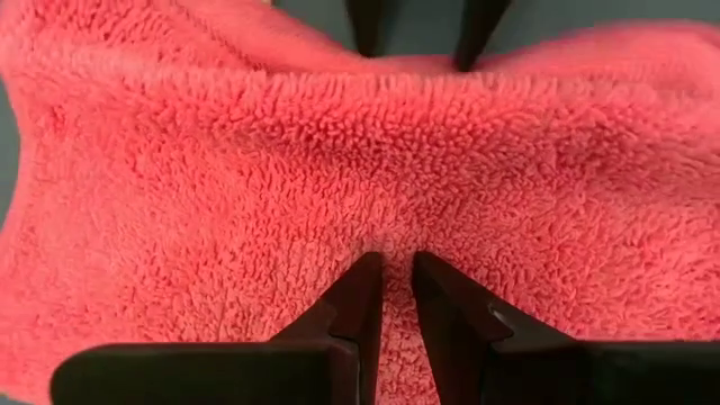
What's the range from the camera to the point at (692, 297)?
10.6 cm
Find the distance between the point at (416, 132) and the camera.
10.4 cm
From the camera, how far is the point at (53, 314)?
12.0 cm
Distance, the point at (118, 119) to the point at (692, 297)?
18.1 cm
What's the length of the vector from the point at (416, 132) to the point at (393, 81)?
1.6 cm
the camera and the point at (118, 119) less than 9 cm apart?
no
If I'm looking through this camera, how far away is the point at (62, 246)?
11.9 cm
